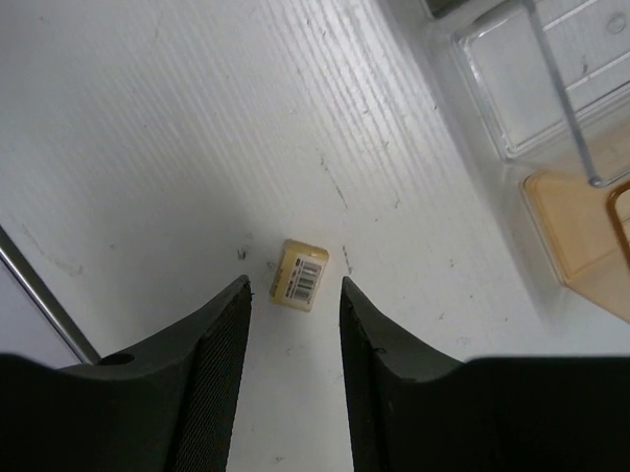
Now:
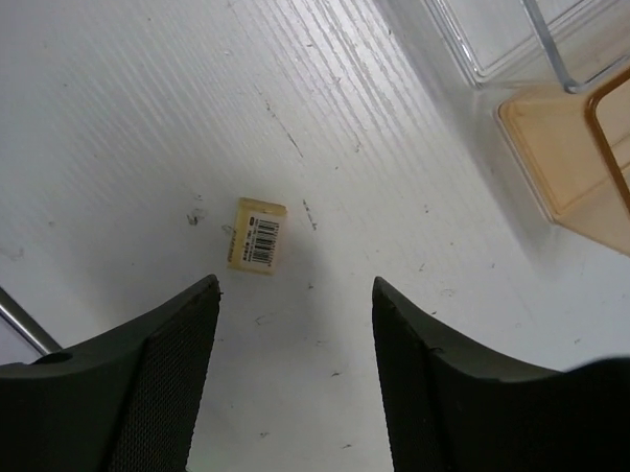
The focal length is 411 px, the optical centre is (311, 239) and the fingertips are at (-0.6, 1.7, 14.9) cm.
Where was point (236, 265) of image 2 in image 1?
[278, 300]
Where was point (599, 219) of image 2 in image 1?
[604, 286]
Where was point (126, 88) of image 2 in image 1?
[199, 133]
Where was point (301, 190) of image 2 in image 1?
[342, 237]
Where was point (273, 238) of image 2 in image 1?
[315, 279]
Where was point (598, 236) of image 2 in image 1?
[602, 302]
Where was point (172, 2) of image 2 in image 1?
[249, 64]
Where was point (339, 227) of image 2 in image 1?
[372, 272]
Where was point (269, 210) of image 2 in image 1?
[314, 253]
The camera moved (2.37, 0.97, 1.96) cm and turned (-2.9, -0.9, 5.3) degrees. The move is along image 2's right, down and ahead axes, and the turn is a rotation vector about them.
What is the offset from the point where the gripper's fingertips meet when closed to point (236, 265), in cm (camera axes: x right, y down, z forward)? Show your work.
Match in image 1: (278, 300)
Lens distortion: small
Without the rotation = (278, 300) rotated by (2.9, 0.9, -5.3) degrees = (289, 281)
Disparity in x = 289 - 236 = 53 px
Pixels from centre = 289 - 311 = -22 px
Depth = (focal length · move right - pixels from centre · move ahead) / disparity = (411 · 2.37 - (-22) · 1.96) / 53 = (974.07 - (-43.12)) / 53 = 1017.19 / 53 = 19.2 cm
Right of the camera = (x - centre x) · depth / focal length = (236 - 311) · 19.2 / 411 = -3.5 cm
Down from the camera = (y - centre y) · depth / focal length = (265 - 239) · 19.2 / 411 = 1.2 cm
From the fingertips = (right, down, depth) - fingertips = (-3.5, 1.2, 19.2) - (-0.6, 1.7, 14.9) = (-2.9, -0.5, 4.3) cm
If I closed now, would that point be between the fingertips? no
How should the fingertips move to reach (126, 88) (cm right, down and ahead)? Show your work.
Match in image 1: (199, 133)
Lens distortion: small
Without the rotation = (199, 133) rotated by (2.9, 0.9, -5.3) degrees = (194, 122)
Disparity in x = 194 - 126 = 68 px
Pixels from centre = 194 - 311 = -117 px
Depth = (focal length · move right - pixels from centre · move ahead) / disparity = (411 · 2.37 - (-117) · 1.96) / 68 = (974.07 - (-229.32)) / 68 = 1203.39 / 68 = 17.7 cm
Right of the camera = (x - centre x) · depth / focal length = (126 - 311) · 17.7 / 411 = -8.0 cm
Down from the camera = (y - centre y) · depth / focal length = (88 - 239) · 17.7 / 411 = -6.5 cm
From the fingertips = (right, down, depth) - fingertips = (-8.0, -6.5, 17.7) - (-0.6, 1.7, 14.9) = (-7.4, -8.2, 2.8) cm
If I closed now, would that point be between the fingertips? no
